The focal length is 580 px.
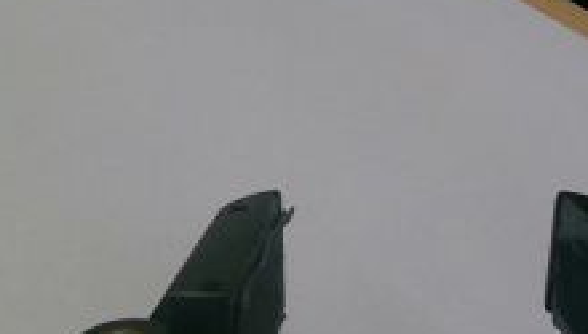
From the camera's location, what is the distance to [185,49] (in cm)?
28.9

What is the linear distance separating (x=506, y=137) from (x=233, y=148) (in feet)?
0.440

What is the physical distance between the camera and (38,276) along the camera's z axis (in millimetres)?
188

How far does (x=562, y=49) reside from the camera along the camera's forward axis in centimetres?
35.6

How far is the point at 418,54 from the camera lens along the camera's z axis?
1.053ft

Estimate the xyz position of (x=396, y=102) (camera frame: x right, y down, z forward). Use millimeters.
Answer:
(51, -32, 285)

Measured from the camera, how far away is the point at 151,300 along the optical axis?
18.6 centimetres

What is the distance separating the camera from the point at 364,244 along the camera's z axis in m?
0.215

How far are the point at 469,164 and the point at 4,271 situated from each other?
0.609 ft

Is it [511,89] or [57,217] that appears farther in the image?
[511,89]

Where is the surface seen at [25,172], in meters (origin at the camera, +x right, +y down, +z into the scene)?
(-0.094, 0.002, 0.218)

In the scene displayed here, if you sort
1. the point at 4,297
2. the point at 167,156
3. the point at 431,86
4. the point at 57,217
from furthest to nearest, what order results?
the point at 431,86 > the point at 167,156 > the point at 57,217 > the point at 4,297

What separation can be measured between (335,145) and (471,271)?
0.265 ft

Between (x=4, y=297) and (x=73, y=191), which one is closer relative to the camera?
(x=4, y=297)

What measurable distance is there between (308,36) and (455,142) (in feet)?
0.334

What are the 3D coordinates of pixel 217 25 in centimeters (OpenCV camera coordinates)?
(-3.8, -7.2, 31.0)

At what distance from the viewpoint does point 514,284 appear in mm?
211

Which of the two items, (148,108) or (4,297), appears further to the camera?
(148,108)

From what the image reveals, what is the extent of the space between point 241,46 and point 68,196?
0.405 feet

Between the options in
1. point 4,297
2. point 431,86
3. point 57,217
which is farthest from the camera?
point 431,86

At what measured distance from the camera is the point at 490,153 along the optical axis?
0.267 metres

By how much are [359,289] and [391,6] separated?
0.706 feet

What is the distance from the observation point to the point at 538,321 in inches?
7.86
